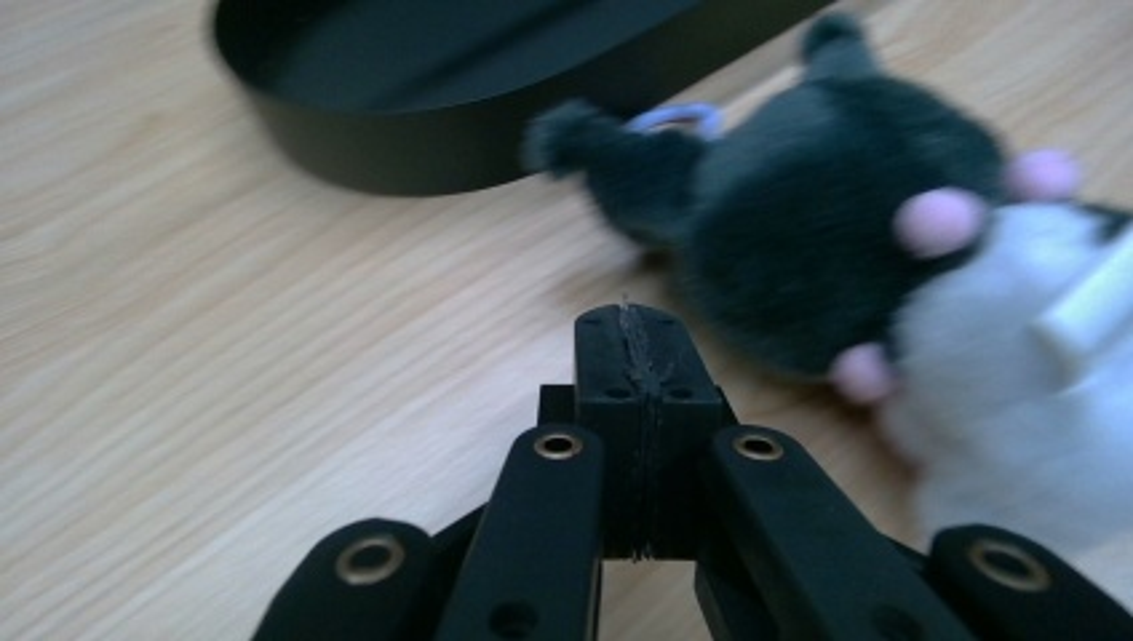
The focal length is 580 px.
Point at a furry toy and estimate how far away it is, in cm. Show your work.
Pixel: (853, 252)
Endpoints: (815, 381), (1022, 157)
Size in the image = √((1022 - 815)² + (381 - 157)²) = 305 px
True size ≈ 5.2 cm
Distance = focal length × true size / size in the image = 580 × 5.2 / 305 = 9.9 cm
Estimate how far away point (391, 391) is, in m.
0.14
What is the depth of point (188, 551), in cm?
12.4
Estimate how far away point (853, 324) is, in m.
0.10
